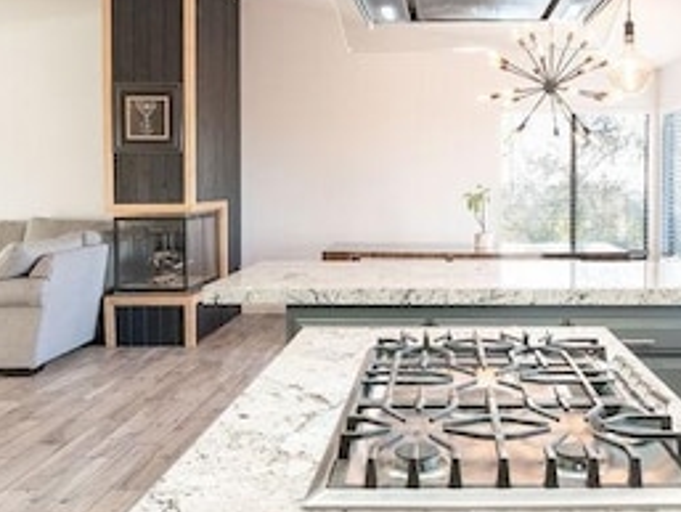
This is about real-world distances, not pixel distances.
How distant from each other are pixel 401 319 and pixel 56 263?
3992 mm

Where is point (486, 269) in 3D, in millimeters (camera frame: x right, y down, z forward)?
(581, 52, 3559)

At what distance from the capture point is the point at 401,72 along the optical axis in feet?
29.0

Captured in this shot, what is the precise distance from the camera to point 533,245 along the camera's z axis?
9.10m

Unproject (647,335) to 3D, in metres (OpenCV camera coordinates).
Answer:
(1.03, 0.27, 2.95)

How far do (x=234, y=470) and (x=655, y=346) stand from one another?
211 centimetres

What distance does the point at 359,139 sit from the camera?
29.3 feet

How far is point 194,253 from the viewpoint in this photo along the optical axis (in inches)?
293

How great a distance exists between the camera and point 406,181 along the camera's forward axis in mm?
8938

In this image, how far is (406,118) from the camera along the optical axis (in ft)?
29.2

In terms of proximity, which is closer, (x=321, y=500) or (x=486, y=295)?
(x=321, y=500)

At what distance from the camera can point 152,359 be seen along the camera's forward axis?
22.3 ft

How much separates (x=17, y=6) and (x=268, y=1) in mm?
2165

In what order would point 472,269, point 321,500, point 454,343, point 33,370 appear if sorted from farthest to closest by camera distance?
point 33,370
point 472,269
point 454,343
point 321,500

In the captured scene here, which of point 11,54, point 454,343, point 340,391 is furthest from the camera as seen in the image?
point 11,54

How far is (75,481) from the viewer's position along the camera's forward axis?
413 centimetres

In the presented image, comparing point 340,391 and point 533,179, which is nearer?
point 340,391

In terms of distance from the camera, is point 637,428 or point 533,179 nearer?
point 637,428

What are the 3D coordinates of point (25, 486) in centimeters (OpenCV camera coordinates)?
(-127, 94, 409)

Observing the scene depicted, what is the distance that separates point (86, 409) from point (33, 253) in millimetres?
1473

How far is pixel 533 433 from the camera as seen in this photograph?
1.30 meters

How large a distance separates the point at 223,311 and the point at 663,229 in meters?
4.35

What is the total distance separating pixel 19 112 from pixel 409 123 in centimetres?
356
